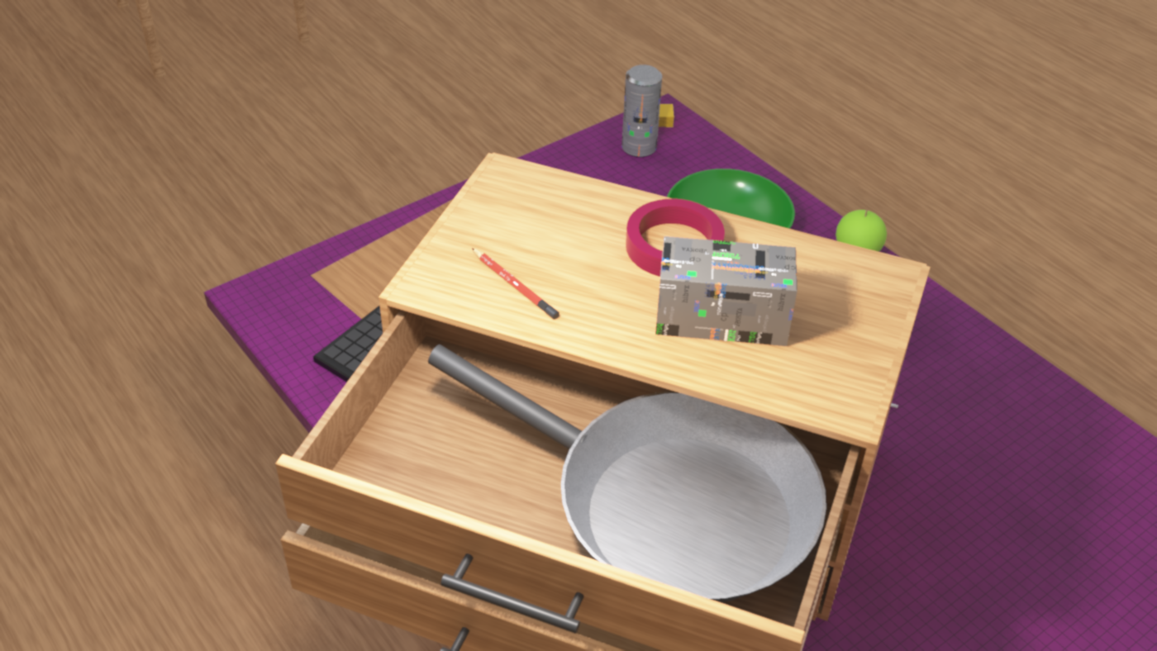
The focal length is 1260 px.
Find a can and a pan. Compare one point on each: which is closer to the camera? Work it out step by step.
Can: at (641, 111), depth ≈ 184.1 cm
Pan: at (678, 487), depth ≈ 119.5 cm
Depths: 119.5 < 184.1
Closer to the camera: pan
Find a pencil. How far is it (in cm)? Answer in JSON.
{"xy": [517, 284], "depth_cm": 125.8}
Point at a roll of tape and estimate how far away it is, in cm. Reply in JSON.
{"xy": [667, 216], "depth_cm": 133.8}
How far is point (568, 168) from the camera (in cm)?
188.0
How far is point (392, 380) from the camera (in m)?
1.286
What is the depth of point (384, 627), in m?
2.033
